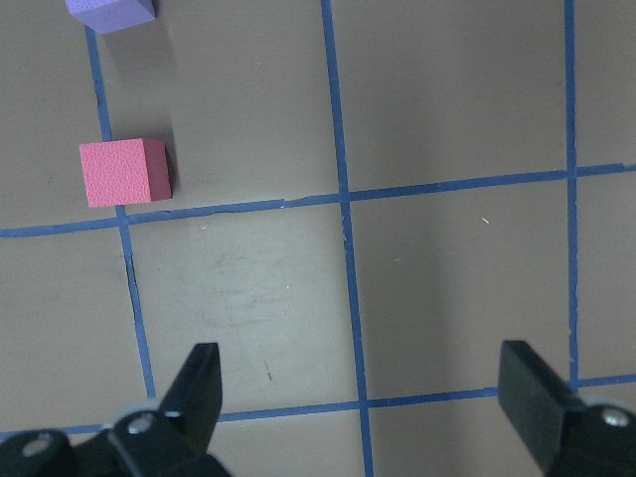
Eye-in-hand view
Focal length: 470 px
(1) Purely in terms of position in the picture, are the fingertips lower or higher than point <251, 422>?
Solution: higher
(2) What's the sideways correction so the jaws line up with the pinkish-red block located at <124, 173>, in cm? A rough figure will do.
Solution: left 20 cm
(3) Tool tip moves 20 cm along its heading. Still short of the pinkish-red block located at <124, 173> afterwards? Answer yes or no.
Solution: yes
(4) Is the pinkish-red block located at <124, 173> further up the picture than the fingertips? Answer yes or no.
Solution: yes
